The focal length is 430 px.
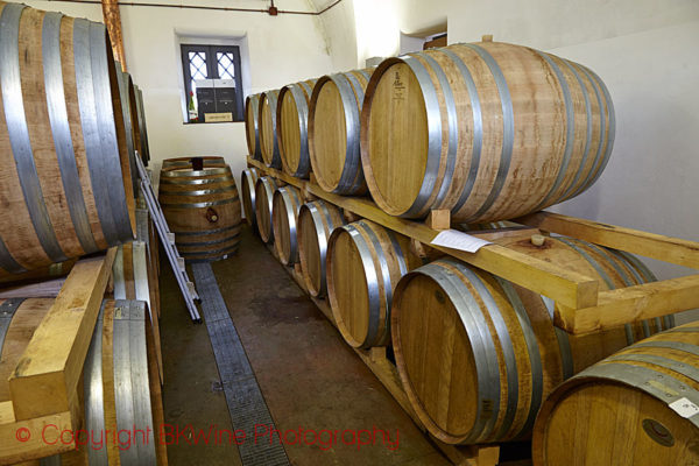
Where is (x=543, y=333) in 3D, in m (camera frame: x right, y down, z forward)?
(0.74, 0.39, 1.66)

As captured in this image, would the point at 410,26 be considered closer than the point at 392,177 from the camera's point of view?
No

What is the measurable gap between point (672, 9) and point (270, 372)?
10.3 feet

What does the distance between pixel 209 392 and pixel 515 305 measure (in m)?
2.00

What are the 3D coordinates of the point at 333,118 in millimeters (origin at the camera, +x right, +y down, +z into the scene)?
(-103, -753, 2844)

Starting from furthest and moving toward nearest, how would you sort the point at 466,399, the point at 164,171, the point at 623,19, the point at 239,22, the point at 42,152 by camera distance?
the point at 239,22 → the point at 164,171 → the point at 623,19 → the point at 466,399 → the point at 42,152

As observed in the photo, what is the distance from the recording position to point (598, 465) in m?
1.18

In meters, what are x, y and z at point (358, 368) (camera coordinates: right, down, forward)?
(0.06, 0.92, 2.94)

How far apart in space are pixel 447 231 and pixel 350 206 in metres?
1.10

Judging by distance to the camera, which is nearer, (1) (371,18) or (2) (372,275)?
(2) (372,275)

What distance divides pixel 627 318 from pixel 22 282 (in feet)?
6.78

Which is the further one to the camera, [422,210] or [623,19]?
[623,19]

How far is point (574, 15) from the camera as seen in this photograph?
290 centimetres

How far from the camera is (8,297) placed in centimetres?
146

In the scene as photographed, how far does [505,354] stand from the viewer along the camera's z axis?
1.62m

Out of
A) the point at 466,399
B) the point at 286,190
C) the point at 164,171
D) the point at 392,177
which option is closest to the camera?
the point at 466,399

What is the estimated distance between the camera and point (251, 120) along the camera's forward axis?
566cm

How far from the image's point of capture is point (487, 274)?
5.90 ft

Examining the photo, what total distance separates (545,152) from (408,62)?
68cm

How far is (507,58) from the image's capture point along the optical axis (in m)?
1.79

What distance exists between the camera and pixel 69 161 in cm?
124

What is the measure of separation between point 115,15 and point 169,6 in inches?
30.2

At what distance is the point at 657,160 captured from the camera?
2.47m
